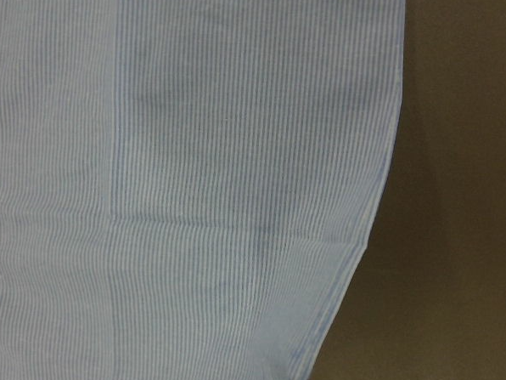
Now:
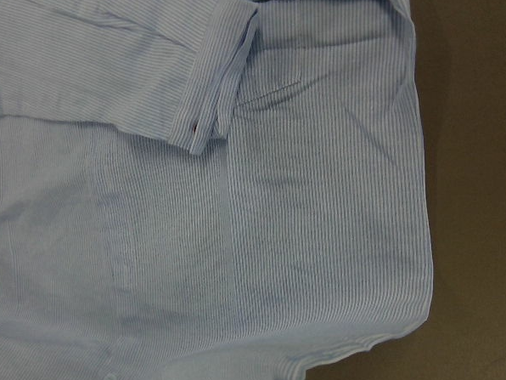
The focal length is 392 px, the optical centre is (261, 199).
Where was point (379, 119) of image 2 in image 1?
out of view
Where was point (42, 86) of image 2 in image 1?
out of view
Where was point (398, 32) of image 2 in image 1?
out of view
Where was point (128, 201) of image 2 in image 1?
out of view
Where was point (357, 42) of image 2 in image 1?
out of view
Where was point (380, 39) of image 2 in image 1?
out of view
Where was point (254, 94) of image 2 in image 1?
out of view
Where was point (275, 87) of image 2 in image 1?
out of view
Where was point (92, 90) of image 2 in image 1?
out of view
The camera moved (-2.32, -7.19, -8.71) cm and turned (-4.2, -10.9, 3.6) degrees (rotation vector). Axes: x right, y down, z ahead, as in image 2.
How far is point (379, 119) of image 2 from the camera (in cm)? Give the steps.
Match in image 1: out of view, so can't triangulate
Depth: about 27.0 cm
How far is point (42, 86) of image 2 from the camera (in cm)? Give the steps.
Match in image 1: out of view, so can't triangulate
Depth: about 36.6 cm
